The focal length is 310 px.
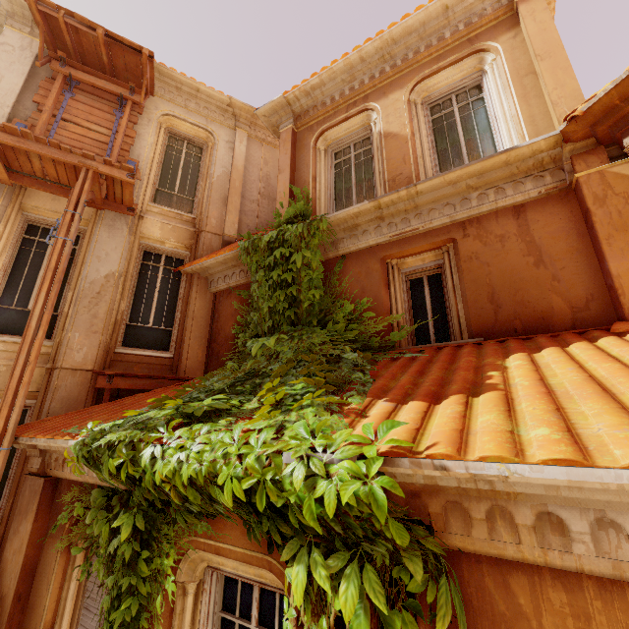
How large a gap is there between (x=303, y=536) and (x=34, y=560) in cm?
482

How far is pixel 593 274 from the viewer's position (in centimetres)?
402

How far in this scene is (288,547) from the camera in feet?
7.34

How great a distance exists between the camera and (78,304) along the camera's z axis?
21.3 feet

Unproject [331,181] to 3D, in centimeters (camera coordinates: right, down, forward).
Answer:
(40, -311, 734)

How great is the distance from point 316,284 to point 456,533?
177 inches

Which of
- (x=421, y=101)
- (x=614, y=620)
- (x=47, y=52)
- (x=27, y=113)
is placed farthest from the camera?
(x=47, y=52)

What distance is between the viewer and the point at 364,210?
563 cm

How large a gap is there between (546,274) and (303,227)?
3.95m

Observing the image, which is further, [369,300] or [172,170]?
[172,170]

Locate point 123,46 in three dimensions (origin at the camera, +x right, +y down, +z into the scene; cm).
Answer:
(-429, -600, 705)

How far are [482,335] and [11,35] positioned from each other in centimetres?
1199

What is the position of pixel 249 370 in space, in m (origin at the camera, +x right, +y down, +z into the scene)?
(-1.07, 0.91, 5.14)

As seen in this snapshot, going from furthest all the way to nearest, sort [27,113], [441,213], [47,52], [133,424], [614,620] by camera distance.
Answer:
[47,52], [27,113], [441,213], [133,424], [614,620]

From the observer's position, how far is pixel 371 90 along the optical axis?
6977 mm

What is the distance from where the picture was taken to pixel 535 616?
5.82ft

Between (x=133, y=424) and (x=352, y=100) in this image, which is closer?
(x=133, y=424)

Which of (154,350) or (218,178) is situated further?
(218,178)

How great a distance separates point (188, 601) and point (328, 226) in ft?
18.5

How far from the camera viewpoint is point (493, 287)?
459 cm

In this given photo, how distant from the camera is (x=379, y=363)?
4379 millimetres

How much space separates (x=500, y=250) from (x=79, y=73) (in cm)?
1019

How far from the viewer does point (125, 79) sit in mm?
8289
